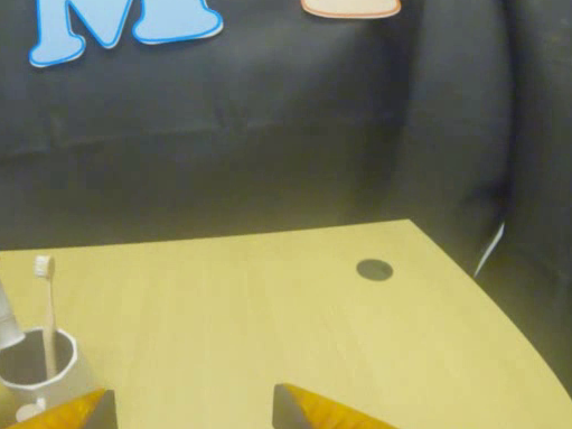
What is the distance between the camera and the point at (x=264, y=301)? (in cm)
about 45.2 centimetres
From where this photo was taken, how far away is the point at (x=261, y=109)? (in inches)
about 22.7 inches
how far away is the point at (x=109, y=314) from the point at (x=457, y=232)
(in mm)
about 681 millimetres
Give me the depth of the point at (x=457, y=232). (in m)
about 0.717 metres
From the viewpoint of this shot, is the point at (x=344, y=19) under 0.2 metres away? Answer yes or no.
no
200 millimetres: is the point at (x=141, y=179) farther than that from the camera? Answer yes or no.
yes
